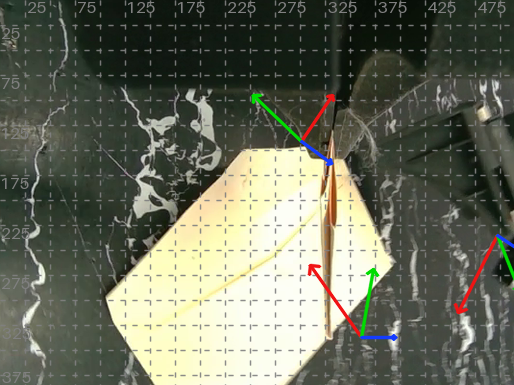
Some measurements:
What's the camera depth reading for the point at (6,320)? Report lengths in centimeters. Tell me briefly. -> Somewhere near 21.6 centimeters.
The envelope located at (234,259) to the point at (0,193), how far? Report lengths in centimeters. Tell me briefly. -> The distance is about 13.4 centimeters.
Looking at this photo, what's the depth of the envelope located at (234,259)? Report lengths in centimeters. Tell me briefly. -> Roughly 27.9 centimeters from the viewpoint.
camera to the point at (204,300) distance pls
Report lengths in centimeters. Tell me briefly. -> 26.5 centimeters, roughly.
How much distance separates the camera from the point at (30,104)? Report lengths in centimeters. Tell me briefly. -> It's roughly 23.7 centimeters from the lens.
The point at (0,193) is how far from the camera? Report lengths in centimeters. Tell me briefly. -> 22.4 centimeters.
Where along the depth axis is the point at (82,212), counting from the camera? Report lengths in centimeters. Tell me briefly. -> Roughly 24.2 centimeters.
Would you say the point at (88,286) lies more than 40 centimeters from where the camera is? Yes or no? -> No.
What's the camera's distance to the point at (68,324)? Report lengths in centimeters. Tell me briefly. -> 23.0 centimeters.
